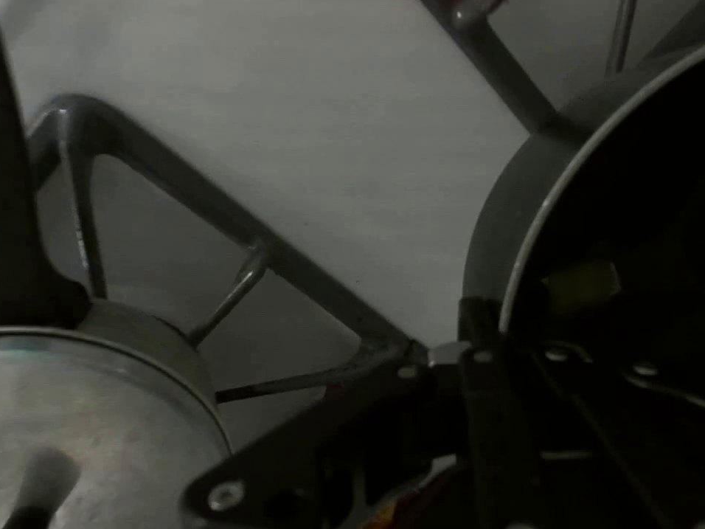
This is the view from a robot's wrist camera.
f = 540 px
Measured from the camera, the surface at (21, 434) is 217 millimetres away.
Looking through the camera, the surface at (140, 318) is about 268 millimetres away.
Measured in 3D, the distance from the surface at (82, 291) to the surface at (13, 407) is 56 millimetres.
